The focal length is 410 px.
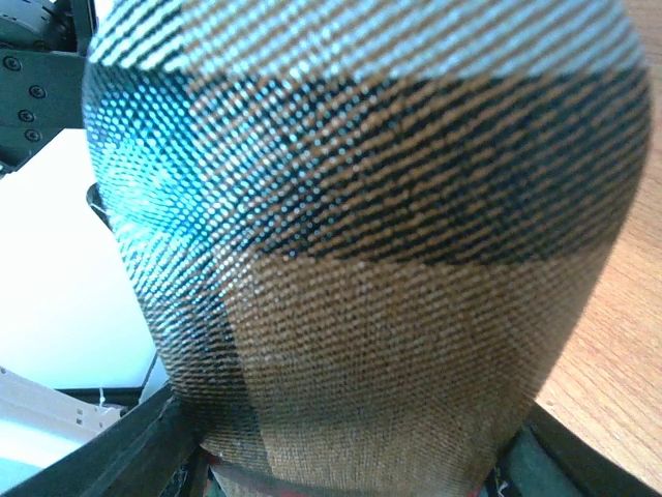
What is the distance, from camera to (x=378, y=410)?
0.224 feet

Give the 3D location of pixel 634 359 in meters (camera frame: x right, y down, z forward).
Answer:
(0.155, 0.058, 0.205)

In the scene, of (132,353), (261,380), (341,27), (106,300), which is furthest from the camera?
(132,353)

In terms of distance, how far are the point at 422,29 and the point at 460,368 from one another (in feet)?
0.16

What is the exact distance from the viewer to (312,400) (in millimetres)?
67

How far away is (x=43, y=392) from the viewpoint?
38.0 cm

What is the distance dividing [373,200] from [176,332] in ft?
0.13

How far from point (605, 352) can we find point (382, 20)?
237 millimetres

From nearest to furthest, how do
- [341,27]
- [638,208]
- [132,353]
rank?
[341,27]
[638,208]
[132,353]

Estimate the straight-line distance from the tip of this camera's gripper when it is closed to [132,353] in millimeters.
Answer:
821

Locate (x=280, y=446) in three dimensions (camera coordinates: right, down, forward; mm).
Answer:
(-9, 38, 77)

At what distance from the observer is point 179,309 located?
61 mm

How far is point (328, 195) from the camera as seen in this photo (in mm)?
49

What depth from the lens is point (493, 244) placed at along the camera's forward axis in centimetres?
5.5

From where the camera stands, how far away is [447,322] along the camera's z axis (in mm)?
60

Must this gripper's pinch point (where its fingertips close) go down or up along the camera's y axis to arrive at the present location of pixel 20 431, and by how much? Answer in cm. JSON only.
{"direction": "down", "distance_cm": 12.9}

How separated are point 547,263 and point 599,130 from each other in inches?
0.74

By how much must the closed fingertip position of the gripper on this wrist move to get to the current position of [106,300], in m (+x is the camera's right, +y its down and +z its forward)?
(-0.394, 0.062, 0.607)

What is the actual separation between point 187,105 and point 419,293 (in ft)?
0.13

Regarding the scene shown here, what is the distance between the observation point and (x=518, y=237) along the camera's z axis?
0.181 feet

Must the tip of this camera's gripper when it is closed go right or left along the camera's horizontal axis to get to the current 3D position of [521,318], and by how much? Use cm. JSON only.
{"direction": "right", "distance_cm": 2.7}

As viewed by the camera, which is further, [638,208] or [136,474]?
[638,208]

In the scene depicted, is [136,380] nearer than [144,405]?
No

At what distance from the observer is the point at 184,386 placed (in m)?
0.07

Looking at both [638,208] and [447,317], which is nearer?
[447,317]

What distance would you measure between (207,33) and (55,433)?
1.481 feet

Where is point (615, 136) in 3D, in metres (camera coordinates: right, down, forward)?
(0.035, -0.014, 0.050)
